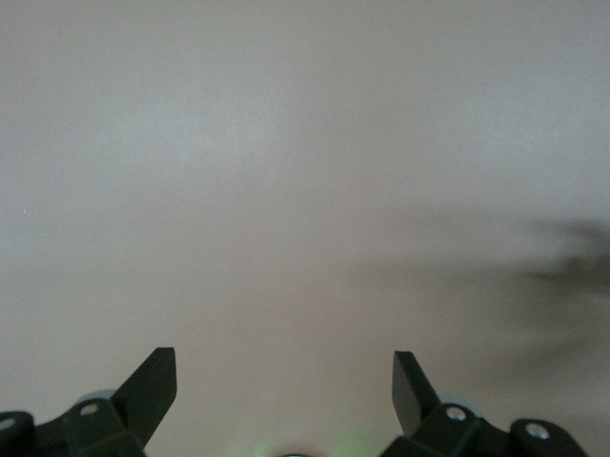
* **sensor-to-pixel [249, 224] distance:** 61.0 cm
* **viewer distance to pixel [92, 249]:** 63.0 cm
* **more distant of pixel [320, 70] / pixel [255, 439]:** pixel [255, 439]
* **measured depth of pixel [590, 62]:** 54.4 cm
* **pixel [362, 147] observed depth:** 58.1 cm
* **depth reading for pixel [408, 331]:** 62.6 cm
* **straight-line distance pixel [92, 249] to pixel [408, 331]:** 55.7 cm
